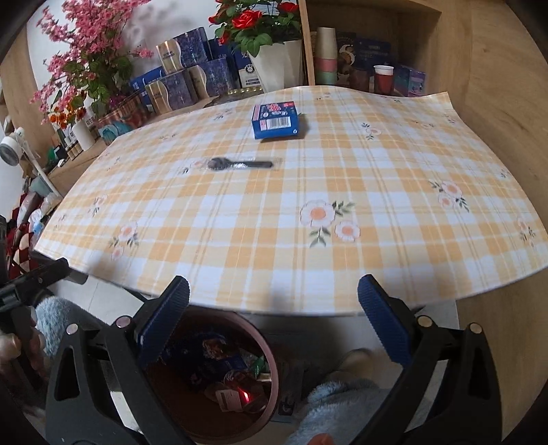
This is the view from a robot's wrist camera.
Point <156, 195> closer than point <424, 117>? yes
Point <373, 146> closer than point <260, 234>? no
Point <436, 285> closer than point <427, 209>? yes
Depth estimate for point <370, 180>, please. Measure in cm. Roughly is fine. 25
